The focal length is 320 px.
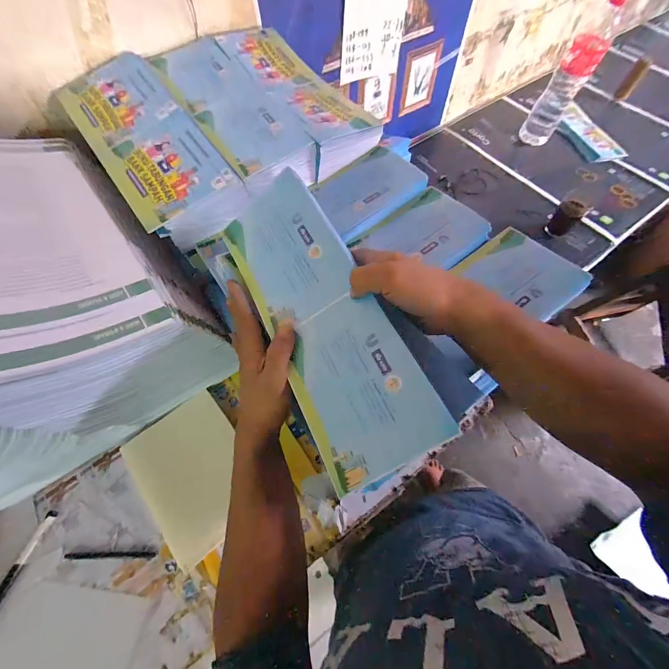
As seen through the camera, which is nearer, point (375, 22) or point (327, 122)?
point (327, 122)

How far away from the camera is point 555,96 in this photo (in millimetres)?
867

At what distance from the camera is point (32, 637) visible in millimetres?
437

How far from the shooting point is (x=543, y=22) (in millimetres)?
1058

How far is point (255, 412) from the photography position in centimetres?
30.3

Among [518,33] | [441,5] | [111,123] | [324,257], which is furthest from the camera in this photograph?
[518,33]

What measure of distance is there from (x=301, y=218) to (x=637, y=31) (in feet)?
6.618

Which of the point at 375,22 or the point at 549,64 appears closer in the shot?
the point at 375,22

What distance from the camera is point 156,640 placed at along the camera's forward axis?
1.407 ft

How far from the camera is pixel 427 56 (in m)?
0.819

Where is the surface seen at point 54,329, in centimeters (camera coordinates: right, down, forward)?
(-25.5, -0.5, 28.8)

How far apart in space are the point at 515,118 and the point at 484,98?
15.6cm

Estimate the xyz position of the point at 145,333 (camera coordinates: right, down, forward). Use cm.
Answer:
(-19.1, -0.1, 31.9)

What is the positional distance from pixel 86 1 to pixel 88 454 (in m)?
0.636

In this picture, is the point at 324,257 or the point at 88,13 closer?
the point at 324,257

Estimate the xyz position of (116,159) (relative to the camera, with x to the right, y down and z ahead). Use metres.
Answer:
(-0.276, -0.222, 0.400)

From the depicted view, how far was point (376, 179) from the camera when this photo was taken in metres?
0.432

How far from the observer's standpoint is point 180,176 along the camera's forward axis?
0.387m

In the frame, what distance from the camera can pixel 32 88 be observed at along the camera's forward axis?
0.452 meters

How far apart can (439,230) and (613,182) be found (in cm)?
85.4

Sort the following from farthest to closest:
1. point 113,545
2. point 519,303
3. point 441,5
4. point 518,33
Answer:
point 518,33
point 441,5
point 113,545
point 519,303

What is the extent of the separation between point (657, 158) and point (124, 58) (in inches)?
59.10

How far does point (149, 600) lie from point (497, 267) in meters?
0.653
